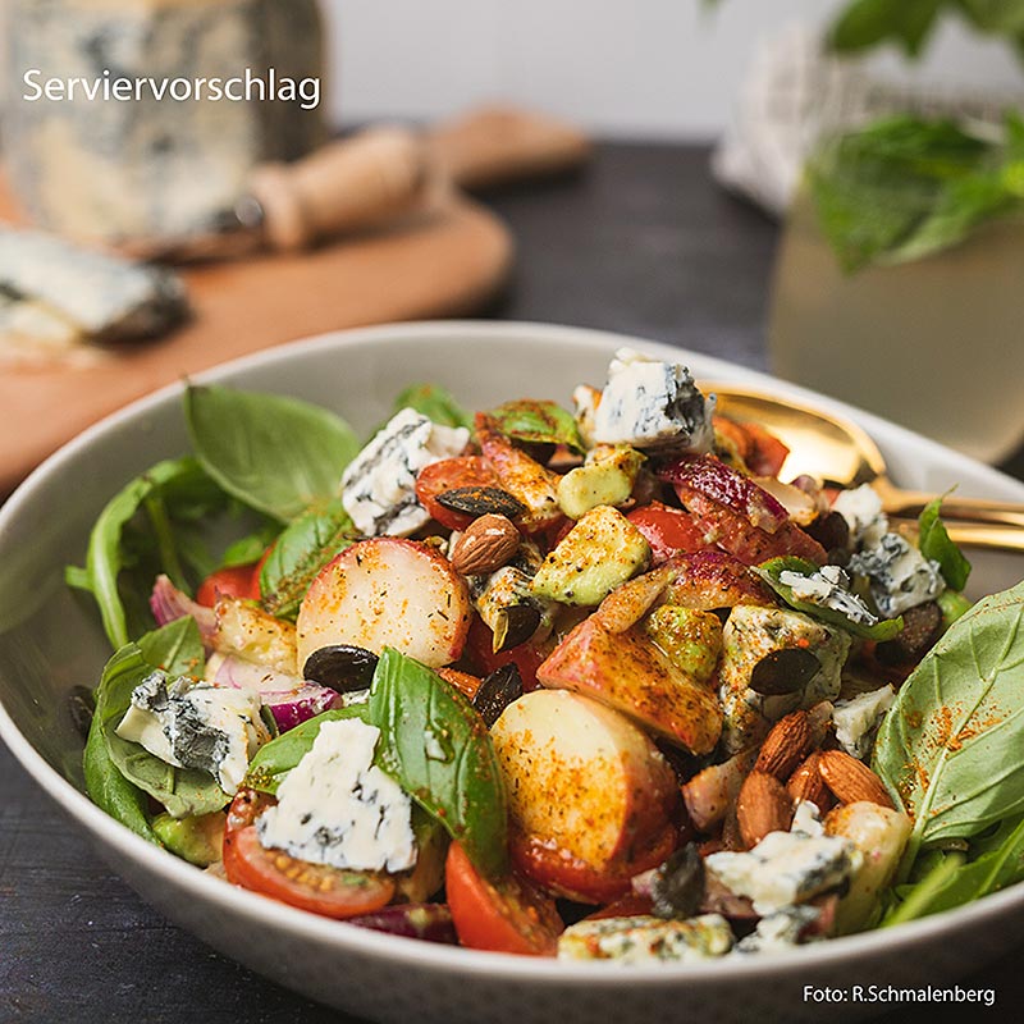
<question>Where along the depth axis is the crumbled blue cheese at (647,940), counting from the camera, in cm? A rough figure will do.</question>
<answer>Somewhere near 39 cm.</answer>
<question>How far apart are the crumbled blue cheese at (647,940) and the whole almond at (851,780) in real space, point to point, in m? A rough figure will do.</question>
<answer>0.07 m or so.</answer>
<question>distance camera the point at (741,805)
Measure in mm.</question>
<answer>427 mm, roughly.</answer>
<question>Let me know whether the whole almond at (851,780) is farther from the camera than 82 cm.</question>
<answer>No</answer>
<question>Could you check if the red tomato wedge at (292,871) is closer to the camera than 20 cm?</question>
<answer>No</answer>
